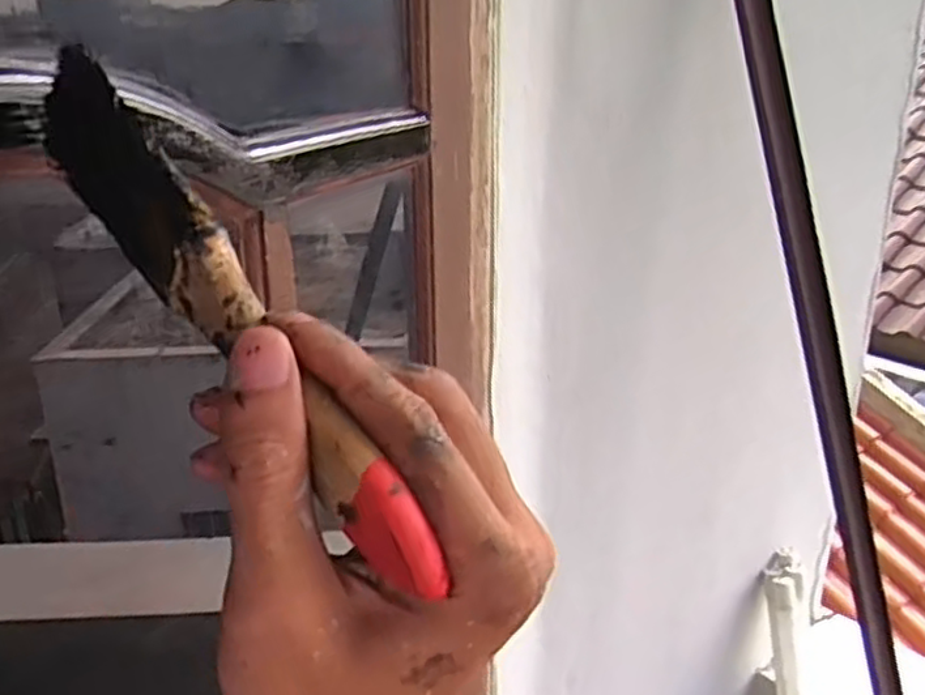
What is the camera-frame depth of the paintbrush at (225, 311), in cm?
20.9
